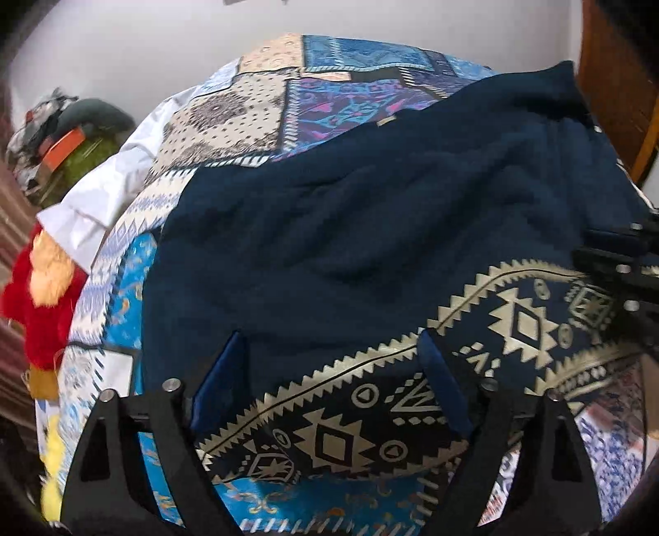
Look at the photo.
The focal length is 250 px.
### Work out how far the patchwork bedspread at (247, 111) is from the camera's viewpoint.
0.318 m

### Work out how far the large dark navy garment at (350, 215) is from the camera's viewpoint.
0.142 m

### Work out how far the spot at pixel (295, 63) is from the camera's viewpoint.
0.372 m

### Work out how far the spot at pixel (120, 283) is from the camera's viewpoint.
0.174 m

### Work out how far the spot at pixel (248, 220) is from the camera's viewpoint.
0.157 m

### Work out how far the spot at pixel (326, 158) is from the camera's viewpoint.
0.157 m

